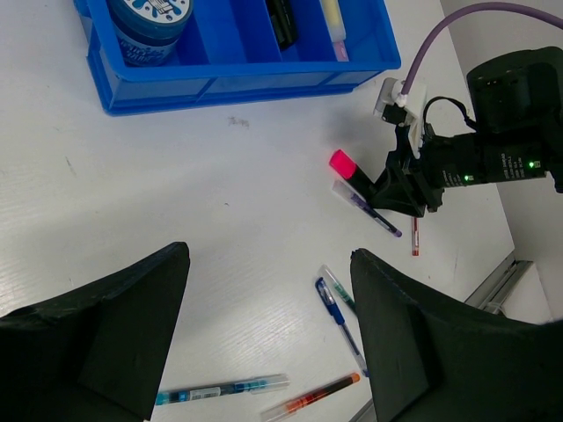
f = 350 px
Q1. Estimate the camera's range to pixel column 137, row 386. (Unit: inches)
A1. About 4.0 inches.

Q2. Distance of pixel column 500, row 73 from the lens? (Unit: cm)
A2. Maybe 29.6 centimeters.

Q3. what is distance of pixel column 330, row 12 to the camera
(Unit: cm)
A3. Around 44.8 centimeters.

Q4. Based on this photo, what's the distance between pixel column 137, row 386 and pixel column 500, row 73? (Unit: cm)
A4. Looks like 34.9 centimeters.

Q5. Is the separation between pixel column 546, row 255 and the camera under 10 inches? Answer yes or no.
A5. no

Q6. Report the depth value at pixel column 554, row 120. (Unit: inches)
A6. Approximately 11.6 inches.

